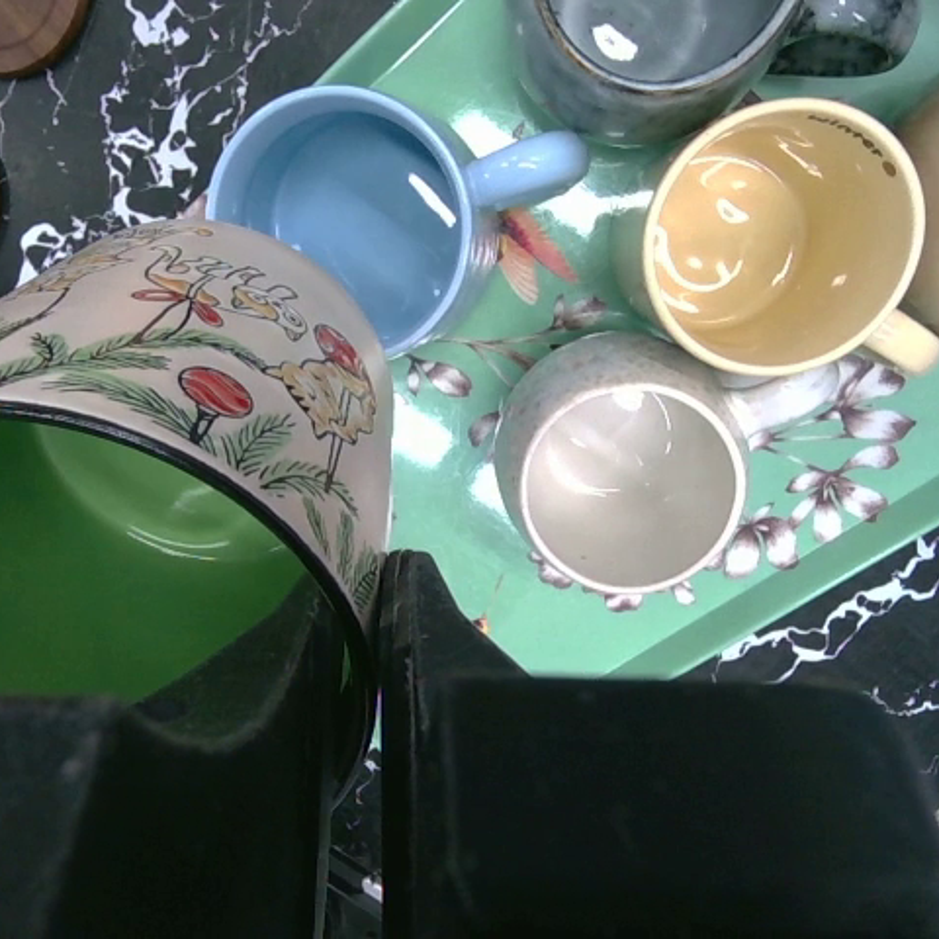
Seen from the wrist camera, the green-lined cup at (38, 570) is offset from the fingertips by eight centimetres to the left.
